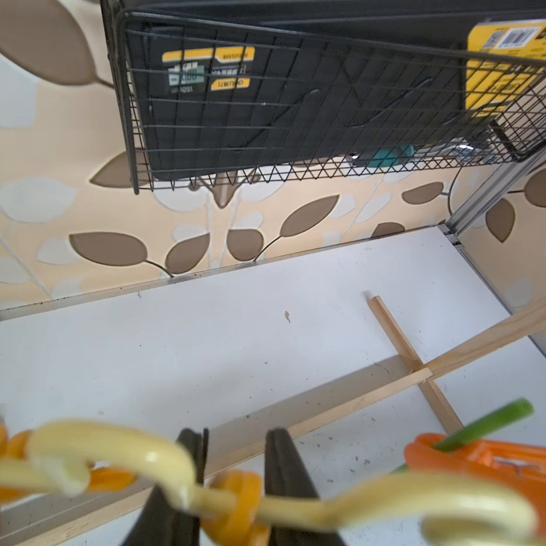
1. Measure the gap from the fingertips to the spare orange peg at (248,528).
2.8 cm
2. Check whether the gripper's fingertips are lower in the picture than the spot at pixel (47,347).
yes
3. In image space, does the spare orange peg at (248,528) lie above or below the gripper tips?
below
